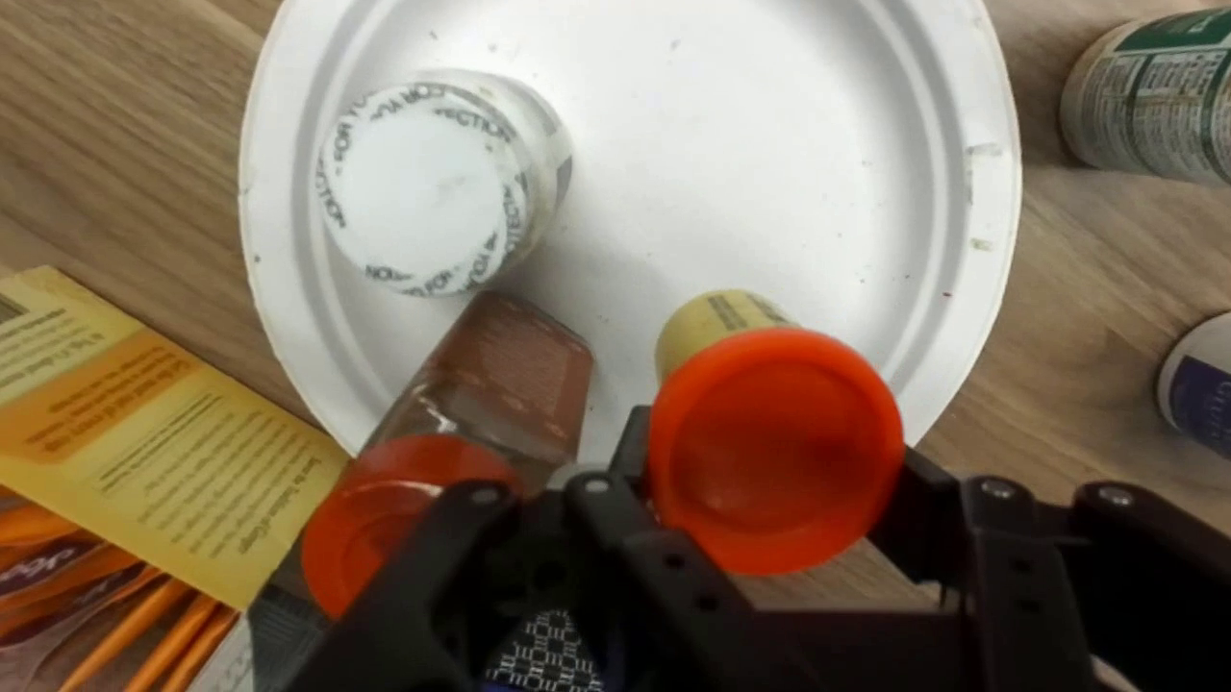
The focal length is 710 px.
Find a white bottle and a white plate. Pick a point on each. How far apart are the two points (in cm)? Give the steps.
White bottle: at (423, 192), depth ≈ 13.1 cm
White plate: at (732, 172), depth ≈ 21.3 cm
Offset across the image ≈ 7.5 cm
Depth offset = 21.3 - 13.1 = 8.2 cm
Distance = √(offset across the image² + depth offset²) = √(7.5² + 8.2²) = 11.1 cm
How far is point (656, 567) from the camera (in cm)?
9.4
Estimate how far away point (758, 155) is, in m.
0.21
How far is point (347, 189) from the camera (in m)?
0.13
